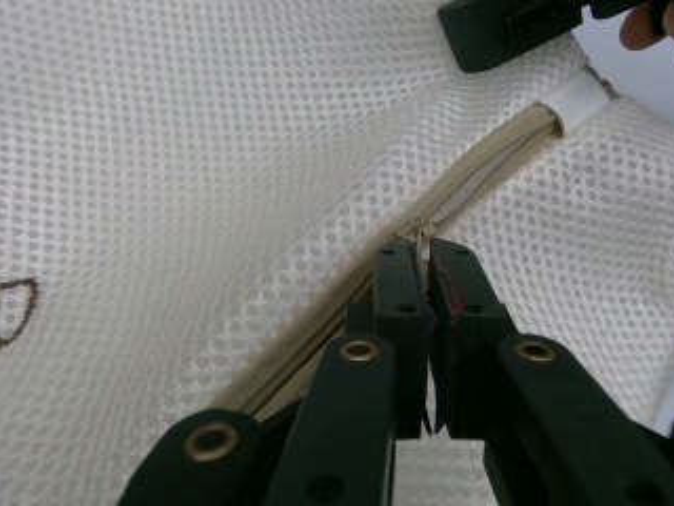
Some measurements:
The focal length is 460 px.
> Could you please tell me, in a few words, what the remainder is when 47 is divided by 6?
The remainder is 5
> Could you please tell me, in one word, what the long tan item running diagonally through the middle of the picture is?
Zipper
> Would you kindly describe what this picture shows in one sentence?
A black gripper is positioned at the zipper of a white mesh item, with another black device and a person's fingertip at the top right.
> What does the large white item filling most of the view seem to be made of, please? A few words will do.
Mesh fabric
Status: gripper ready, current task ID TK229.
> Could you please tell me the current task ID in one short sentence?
The current task ID is TK229.
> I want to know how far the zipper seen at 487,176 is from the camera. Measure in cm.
around 12.3 centimeters
